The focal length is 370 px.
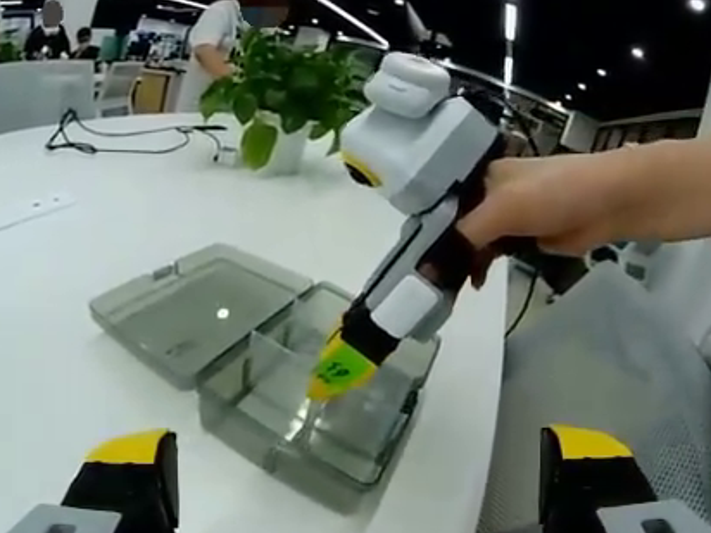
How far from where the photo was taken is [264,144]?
636 mm

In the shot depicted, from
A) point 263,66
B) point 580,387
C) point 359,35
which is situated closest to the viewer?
point 580,387

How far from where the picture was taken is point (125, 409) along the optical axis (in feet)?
0.619

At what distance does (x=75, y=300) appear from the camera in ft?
0.820

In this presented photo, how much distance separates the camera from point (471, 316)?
0.435 meters

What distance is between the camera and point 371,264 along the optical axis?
0.481 m

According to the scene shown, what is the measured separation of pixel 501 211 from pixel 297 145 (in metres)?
0.630

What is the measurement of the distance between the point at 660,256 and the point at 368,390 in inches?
103.27

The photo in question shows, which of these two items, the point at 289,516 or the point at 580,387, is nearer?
the point at 289,516

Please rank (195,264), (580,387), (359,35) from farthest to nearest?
(359,35) > (195,264) > (580,387)

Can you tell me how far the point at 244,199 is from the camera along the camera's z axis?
561 mm

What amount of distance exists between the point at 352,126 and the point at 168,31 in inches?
228.47

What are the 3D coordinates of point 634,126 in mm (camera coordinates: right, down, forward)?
(4117, -2097, 3912)

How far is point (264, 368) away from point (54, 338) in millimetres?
176

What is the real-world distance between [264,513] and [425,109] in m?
0.231

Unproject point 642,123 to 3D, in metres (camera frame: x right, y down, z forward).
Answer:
(4.165, -2.110, 3.743)

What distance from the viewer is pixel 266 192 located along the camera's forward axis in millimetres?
618

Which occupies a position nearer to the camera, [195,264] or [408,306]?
[408,306]

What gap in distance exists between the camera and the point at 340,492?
7.50 inches

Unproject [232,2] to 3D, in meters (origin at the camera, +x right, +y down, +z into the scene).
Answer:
(-0.555, -1.200, 1.258)

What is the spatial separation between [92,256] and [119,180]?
0.248 meters

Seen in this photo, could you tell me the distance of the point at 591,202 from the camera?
0.530ft

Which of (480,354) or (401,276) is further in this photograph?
(480,354)
